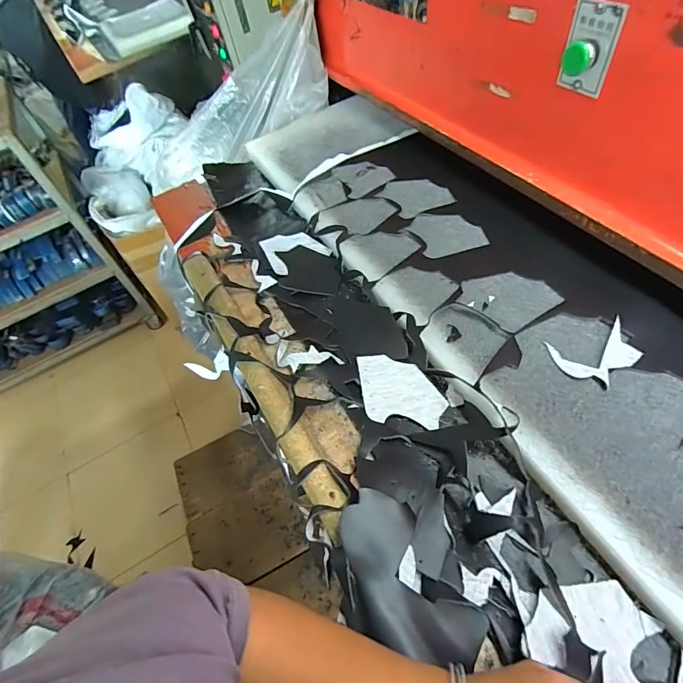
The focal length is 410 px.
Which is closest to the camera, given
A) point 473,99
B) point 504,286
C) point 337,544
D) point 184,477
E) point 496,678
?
point 496,678

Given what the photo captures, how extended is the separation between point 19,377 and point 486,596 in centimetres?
222.3

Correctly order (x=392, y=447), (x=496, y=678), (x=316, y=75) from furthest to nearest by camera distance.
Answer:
(x=316, y=75) > (x=392, y=447) > (x=496, y=678)

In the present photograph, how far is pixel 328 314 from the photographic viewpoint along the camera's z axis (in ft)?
2.141

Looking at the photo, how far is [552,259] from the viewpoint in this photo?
60.6cm

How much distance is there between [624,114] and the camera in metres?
0.471

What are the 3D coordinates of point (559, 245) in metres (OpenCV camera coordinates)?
(0.332, -0.146, 0.619)

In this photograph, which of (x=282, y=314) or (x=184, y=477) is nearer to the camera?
(x=282, y=314)

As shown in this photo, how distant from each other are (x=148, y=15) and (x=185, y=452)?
5.529ft

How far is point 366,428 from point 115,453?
1.568 m

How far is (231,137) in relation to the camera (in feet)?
3.558

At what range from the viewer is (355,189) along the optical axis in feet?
2.538

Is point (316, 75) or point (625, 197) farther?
point (316, 75)

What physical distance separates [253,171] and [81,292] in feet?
4.449

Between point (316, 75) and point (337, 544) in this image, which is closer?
point (337, 544)

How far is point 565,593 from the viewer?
39.9 cm

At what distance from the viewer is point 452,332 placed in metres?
0.560

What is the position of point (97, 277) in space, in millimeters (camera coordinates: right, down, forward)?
(-1092, -288, 1820)

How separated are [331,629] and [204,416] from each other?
1.473 m

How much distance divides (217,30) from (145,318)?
1.309 meters

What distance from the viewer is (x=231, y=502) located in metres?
1.394

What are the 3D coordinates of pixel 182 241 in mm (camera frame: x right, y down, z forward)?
(-309, -194, 790)

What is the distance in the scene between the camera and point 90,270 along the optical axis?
1766 millimetres
